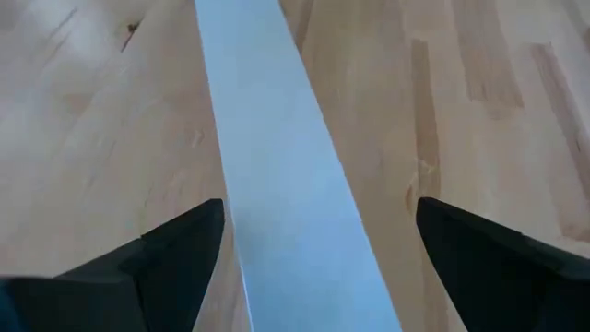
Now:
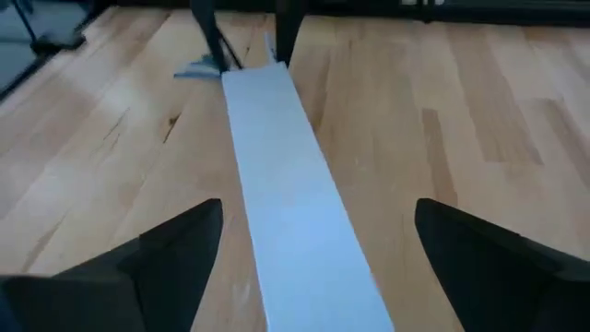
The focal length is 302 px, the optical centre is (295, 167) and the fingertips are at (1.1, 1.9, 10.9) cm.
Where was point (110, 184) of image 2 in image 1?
[54, 95]
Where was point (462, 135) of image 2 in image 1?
[449, 72]
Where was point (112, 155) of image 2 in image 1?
[57, 61]
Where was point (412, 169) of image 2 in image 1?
[396, 106]
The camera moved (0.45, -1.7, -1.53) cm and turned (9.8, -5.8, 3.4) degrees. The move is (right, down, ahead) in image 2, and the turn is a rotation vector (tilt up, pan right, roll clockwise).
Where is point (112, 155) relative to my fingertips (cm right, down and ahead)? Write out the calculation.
Same point in image 1: (57, 61)
Lens distortion: small
Corrected for the turn = (57, 61) rotated by (-9.8, 5.8, -3.4) degrees = (107, 133)
Disparity in y = 133 − 155 = -22 px
Pixels from centre = 133 − 167 = -34 px
Depth = (focal length × move down − pixels from centre × move ahead) / disparity = (302 × (-1.7) − (-34) × (-1.53)) / (-22) = (-513.4 − 52.02) / (-22) = -565.42 / (-22) = 25.7 cm
Right of the camera ≈ -15.8 cm
Down from the camera ≈ -1.0 cm
Offset = (right, down, depth) − fingertips = (-15.8, -1.0, 25.7) − (1.1, 1.9, 10.9) = (-16.9, -2.9, 14.8) cm
Between the fingers? no
